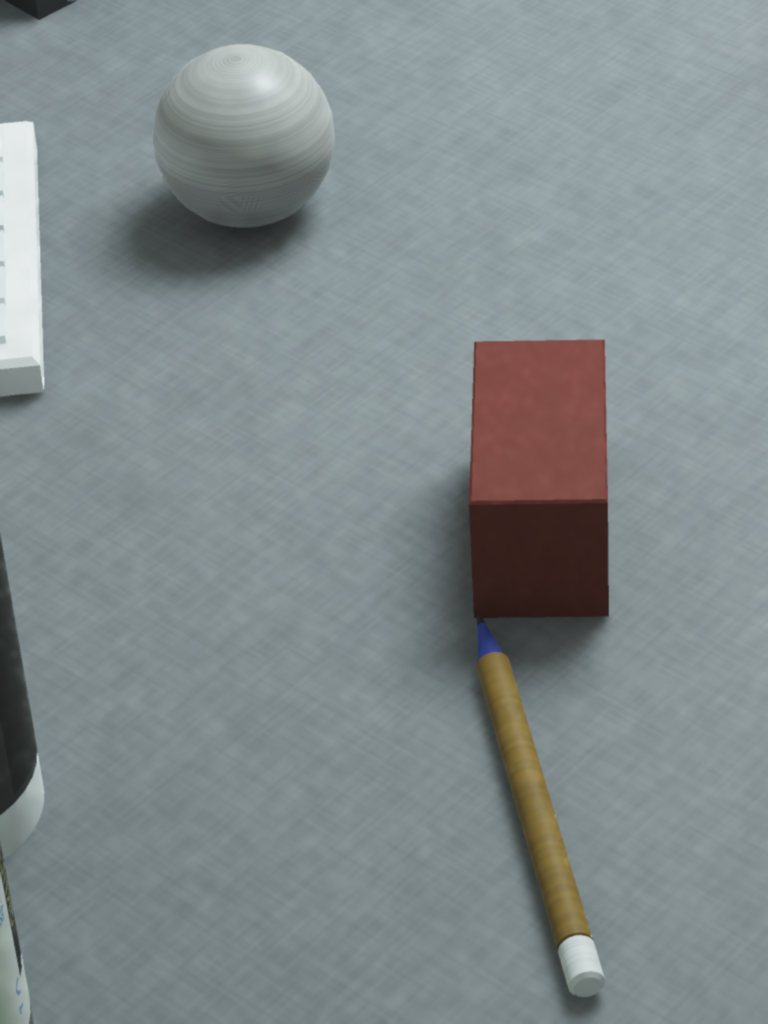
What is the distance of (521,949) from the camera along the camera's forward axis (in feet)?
2.52

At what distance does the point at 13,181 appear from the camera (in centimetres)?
100.6

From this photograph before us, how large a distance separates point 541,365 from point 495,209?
141mm

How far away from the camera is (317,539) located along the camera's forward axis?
88.9 cm

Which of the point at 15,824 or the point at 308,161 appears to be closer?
the point at 15,824

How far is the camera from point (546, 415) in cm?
85.9

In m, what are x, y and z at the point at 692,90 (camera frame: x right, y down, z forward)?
(0.102, -0.139, 1.051)

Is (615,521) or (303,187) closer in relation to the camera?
(615,521)

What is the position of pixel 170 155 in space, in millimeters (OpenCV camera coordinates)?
(-66, -109, 977)

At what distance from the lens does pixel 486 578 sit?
33.46 inches

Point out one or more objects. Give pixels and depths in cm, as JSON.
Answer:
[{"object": "block", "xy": [539, 479], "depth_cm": 83.9}, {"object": "pen", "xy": [538, 819], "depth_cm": 79.0}]

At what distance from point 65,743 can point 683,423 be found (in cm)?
20.9

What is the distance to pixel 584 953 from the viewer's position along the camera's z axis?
75.6 cm

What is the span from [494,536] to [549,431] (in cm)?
3.5

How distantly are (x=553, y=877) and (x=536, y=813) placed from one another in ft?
0.07

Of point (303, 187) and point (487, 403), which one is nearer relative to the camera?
point (487, 403)

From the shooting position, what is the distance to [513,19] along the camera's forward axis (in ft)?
3.58

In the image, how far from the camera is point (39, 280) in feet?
3.21
